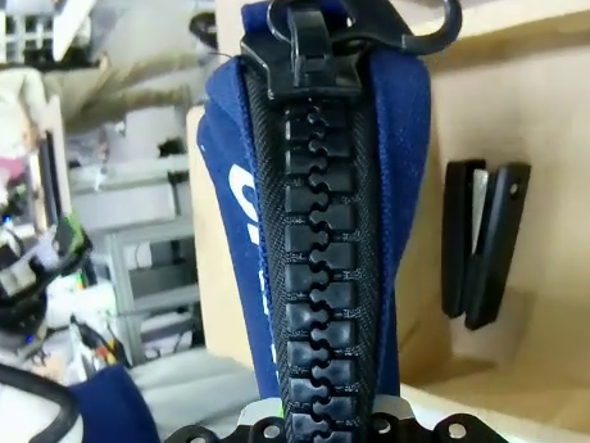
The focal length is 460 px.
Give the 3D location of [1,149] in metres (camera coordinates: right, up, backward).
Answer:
(-1.418, 0.373, -1.953)

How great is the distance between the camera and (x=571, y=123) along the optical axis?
26.4 cm

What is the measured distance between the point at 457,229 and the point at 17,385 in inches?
15.25

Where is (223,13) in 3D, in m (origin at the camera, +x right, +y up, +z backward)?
(-0.092, 0.272, -0.567)

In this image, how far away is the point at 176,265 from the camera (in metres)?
1.99

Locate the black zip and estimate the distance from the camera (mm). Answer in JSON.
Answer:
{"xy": [330, 262], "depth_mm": 86}

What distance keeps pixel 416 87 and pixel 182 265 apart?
1.98 metres

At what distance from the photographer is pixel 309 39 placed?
97 millimetres

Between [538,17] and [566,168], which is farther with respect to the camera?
[566,168]

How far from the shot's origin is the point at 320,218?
8.7cm

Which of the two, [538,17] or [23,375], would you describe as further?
[23,375]

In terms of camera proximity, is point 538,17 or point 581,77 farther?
point 581,77

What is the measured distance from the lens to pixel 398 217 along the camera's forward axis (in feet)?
0.33

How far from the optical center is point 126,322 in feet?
5.62

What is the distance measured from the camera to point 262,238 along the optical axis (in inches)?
3.70

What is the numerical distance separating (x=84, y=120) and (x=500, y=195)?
235.7 centimetres

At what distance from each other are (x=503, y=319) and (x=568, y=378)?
6.8cm

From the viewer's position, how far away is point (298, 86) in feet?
0.30
